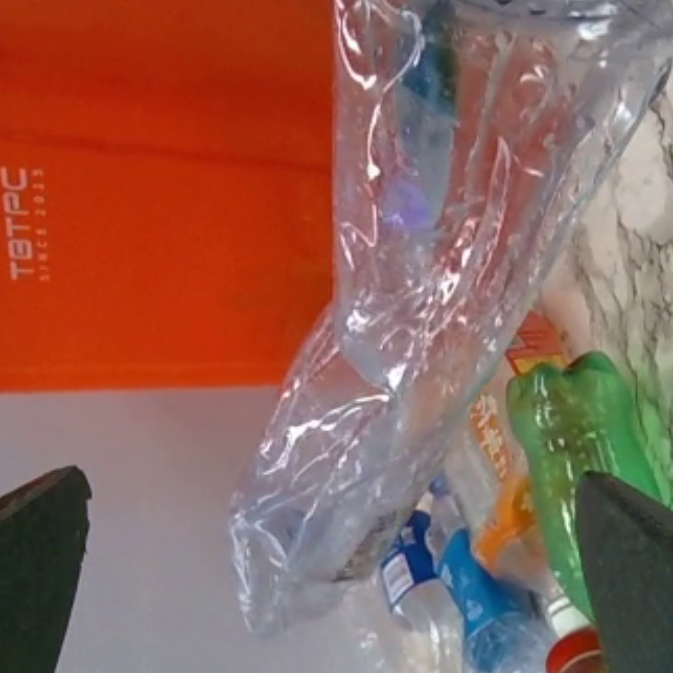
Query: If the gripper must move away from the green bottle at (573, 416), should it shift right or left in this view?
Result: left
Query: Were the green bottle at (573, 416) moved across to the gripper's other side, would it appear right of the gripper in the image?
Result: no
